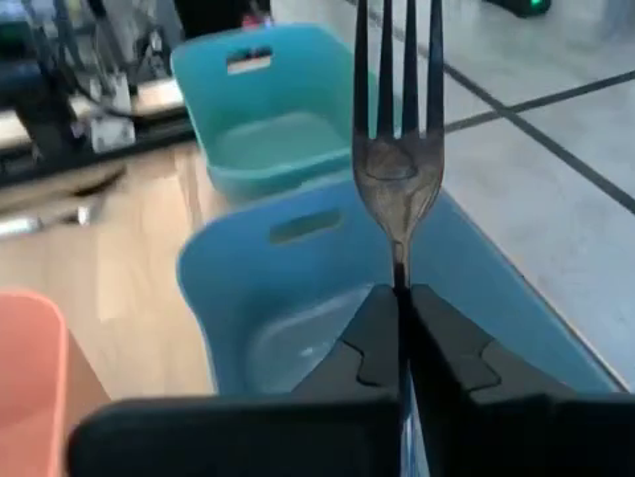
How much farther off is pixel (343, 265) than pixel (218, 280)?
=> 4.8 centimetres.
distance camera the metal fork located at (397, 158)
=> 10.0 centimetres.
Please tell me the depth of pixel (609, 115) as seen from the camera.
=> 197.1 centimetres.
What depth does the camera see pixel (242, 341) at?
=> 34.0 centimetres.
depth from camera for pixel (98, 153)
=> 53.5 centimetres.
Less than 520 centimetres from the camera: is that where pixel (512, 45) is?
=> Yes.
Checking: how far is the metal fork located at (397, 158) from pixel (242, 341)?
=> 27.0 centimetres.
